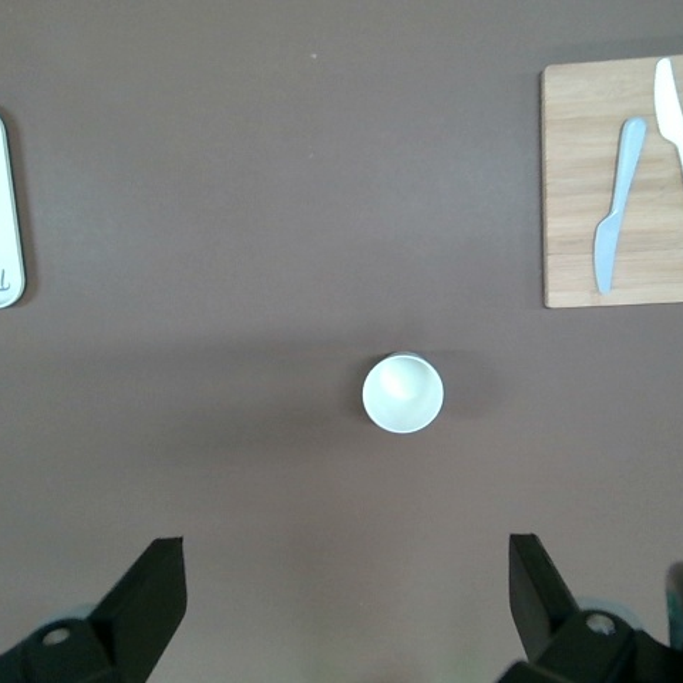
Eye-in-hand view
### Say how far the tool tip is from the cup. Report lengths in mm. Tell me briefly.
Roughly 420 mm.

